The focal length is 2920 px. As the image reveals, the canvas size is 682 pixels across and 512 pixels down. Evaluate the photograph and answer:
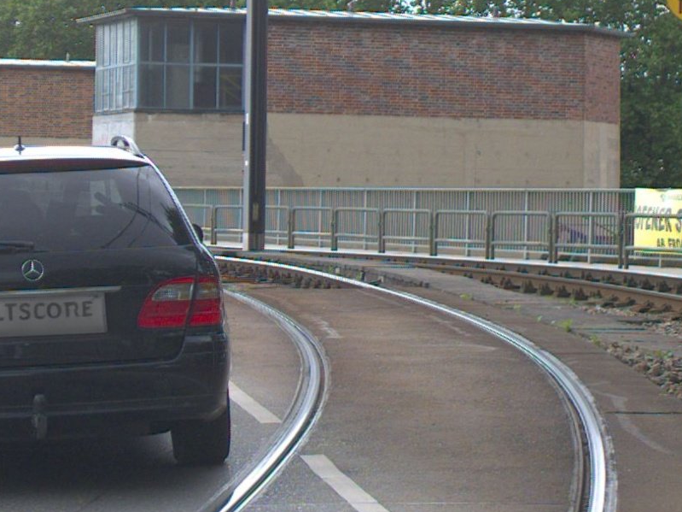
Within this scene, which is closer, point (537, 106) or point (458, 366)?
point (458, 366)

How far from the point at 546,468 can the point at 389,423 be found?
8.08ft

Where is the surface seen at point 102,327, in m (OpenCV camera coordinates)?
(-0.90, 0.27, 11.09)

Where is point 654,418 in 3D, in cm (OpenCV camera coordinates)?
(172, 88, 1623)

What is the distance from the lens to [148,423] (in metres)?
11.2

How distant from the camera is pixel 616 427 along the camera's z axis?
620 inches

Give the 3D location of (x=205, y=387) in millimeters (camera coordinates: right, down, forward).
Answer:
(-520, 502, 11248)

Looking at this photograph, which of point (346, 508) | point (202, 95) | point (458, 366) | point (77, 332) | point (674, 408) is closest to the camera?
point (77, 332)

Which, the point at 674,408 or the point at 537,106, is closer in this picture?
the point at 674,408

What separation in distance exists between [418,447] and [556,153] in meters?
60.0

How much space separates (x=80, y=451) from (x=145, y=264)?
776 millimetres

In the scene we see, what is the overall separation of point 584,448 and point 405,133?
58.5 meters

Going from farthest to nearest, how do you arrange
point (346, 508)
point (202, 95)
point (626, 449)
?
point (202, 95), point (626, 449), point (346, 508)

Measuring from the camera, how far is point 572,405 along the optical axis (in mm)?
17055

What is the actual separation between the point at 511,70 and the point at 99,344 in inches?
2489

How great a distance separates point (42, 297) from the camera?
36.7 feet

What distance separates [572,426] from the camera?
15.8 m

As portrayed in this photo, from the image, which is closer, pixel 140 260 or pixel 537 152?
pixel 140 260

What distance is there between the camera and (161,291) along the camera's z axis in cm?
1116

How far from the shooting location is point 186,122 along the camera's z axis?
71.1 m

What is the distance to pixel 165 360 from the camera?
36.7ft

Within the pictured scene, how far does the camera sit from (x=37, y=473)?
11110mm

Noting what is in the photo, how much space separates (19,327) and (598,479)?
10.5ft
